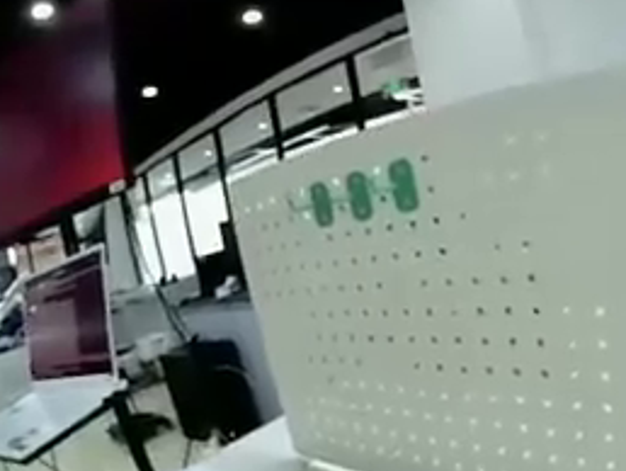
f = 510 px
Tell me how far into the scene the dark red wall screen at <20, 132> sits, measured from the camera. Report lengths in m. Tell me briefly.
From the viewpoint of this photo, the dark red wall screen at <20, 132> is 0.795m away.
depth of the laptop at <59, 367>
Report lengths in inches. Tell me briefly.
The z-distance from the camera to the laptop at <59, 367> is 36.4in.
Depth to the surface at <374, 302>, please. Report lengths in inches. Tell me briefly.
The distance between the lens and the surface at <374, 302> is 18.6in.
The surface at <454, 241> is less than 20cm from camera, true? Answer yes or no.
no
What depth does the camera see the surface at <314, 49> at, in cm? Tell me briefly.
Seen from the camera, the surface at <314, 49> lies at a depth of 442.6cm.
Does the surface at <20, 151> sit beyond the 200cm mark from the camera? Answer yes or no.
no
